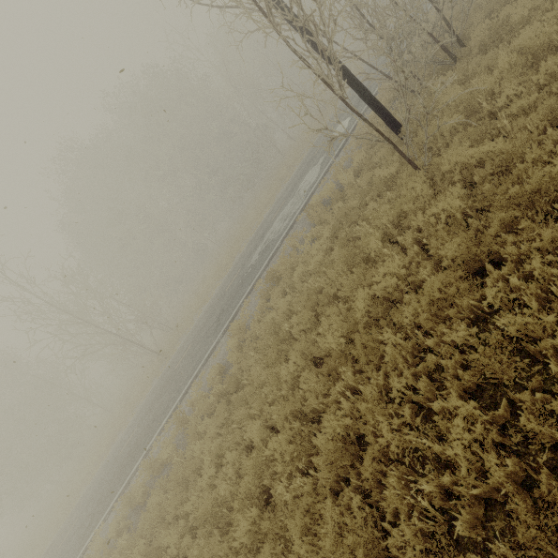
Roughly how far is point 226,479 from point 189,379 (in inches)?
287

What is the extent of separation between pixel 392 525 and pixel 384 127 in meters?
11.3

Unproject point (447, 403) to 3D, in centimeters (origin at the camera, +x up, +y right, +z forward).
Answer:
(-151, 206, 369)

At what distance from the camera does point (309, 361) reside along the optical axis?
6784 mm

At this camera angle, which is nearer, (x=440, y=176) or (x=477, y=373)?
(x=477, y=373)

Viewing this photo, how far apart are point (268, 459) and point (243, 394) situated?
242 cm

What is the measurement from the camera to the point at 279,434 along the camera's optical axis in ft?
17.6

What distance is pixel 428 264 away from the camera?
543 cm

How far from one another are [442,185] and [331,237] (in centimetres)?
363

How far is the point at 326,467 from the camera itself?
14.7ft

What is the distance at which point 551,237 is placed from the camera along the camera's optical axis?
356 cm

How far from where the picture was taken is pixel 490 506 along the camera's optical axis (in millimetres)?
3091

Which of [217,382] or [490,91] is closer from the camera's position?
[490,91]

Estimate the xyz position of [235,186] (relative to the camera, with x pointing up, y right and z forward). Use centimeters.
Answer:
(996, -458, 3173)

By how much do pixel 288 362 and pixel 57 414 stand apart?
107ft

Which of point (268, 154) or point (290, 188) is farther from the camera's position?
point (268, 154)

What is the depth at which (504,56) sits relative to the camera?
21.0ft

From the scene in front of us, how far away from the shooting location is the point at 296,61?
408 inches

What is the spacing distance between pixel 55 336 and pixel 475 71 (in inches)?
943

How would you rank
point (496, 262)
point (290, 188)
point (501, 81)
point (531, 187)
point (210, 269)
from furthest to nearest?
point (210, 269)
point (290, 188)
point (501, 81)
point (496, 262)
point (531, 187)

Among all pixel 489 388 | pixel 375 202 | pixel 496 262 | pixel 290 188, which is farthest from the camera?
pixel 290 188

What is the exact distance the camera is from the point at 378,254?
22.1ft
